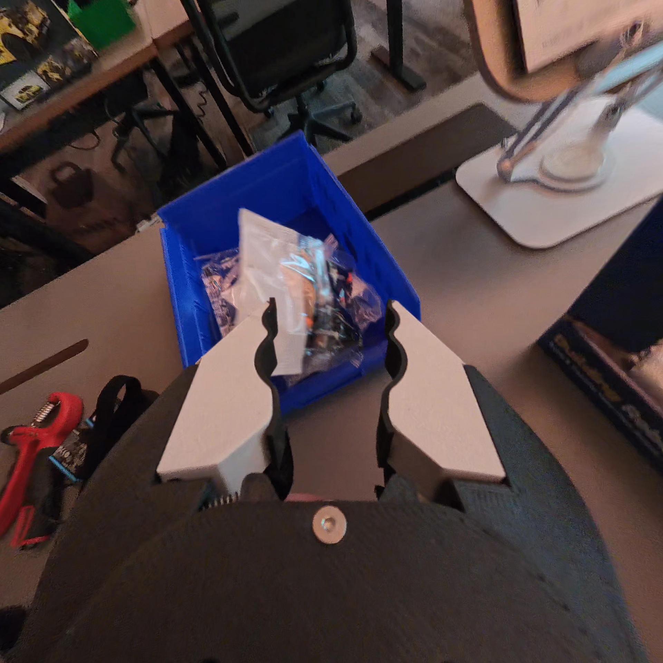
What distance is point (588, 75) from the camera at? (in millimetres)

194 millimetres.

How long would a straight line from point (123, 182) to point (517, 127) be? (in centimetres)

251.4 centimetres.

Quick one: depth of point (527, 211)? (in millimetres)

336 millimetres.

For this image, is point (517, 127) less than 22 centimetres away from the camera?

No.

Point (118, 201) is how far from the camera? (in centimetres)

177.8 centimetres.

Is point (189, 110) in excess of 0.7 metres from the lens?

Yes.

